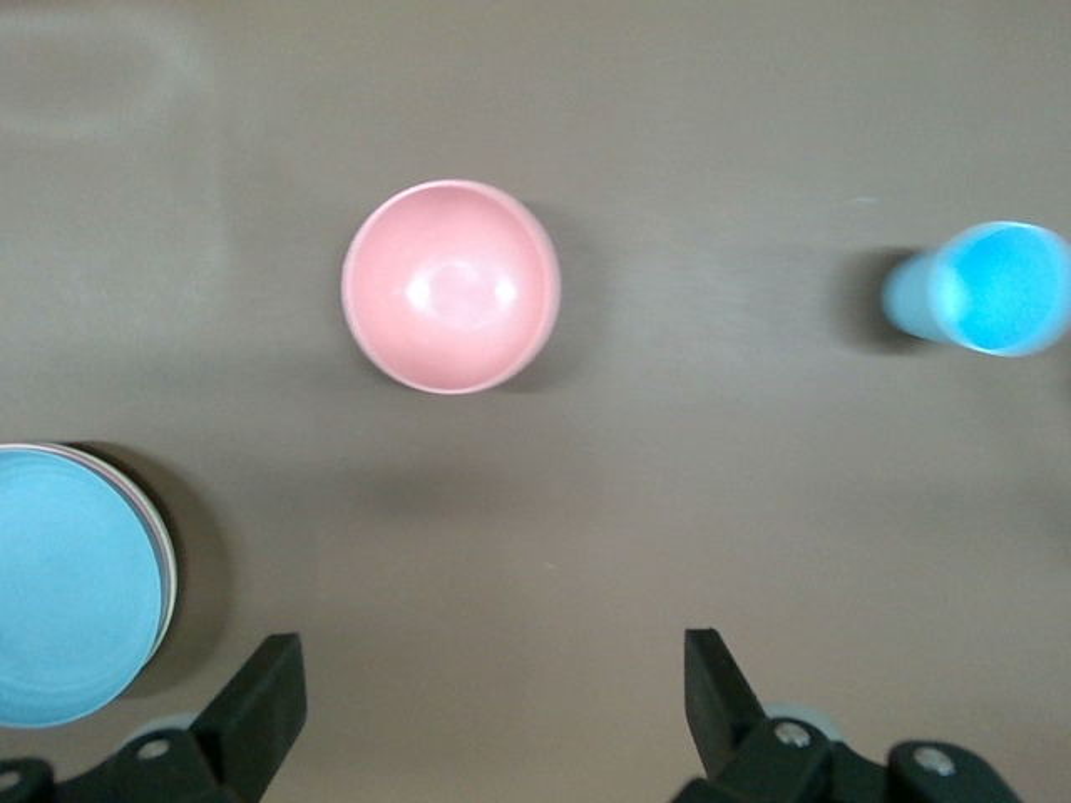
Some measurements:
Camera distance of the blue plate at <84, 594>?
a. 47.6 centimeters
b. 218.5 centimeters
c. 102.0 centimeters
a

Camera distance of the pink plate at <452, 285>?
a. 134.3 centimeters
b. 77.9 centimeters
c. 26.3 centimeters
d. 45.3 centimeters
d

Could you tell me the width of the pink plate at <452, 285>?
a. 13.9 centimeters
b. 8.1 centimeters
a

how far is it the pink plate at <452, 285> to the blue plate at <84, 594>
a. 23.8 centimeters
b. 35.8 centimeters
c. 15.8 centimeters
b

